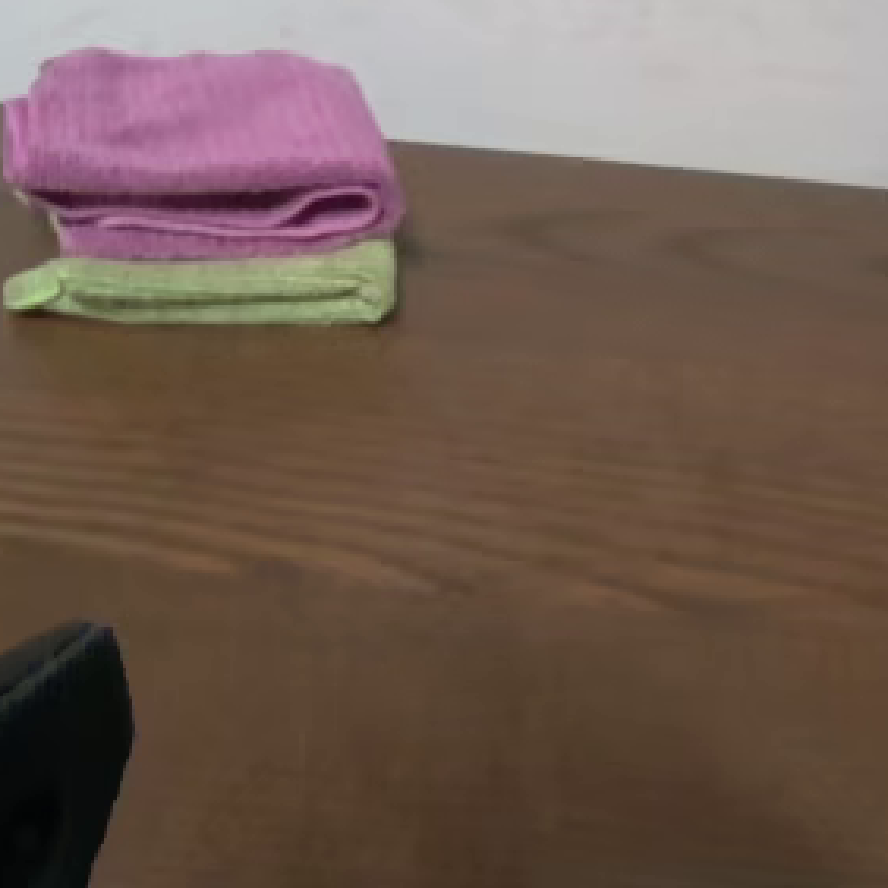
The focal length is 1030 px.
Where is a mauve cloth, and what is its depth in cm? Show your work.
Location: (199, 152)
Endpoints: (4, 155), (385, 155)
Apparent size = 385 - 4 = 381 px
Real size ~ 14.7 cm
Depth = focal length * real size / apparent size = 1030 * 14.7 / 381 = 39.7 cm
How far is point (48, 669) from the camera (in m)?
0.083
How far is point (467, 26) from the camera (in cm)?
59.3
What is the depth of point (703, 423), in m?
0.410
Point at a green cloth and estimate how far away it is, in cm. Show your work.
Location: (313, 288)
Endpoints: (7, 283), (395, 283)
Apparent size = 395 - 7 = 388 px
Real size ~ 15.7 cm
Depth = focal length * real size / apparent size = 1030 * 15.7 / 388 = 41.7 cm
